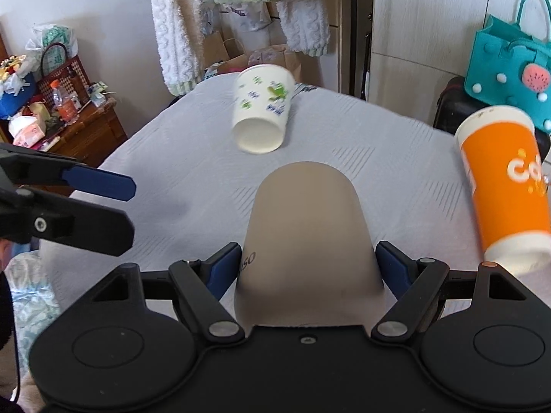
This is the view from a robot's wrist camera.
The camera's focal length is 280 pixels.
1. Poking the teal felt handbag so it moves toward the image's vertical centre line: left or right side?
right
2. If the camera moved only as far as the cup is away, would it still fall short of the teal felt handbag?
yes
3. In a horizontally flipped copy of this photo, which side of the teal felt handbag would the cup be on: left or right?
right
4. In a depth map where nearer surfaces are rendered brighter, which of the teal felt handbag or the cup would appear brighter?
the cup
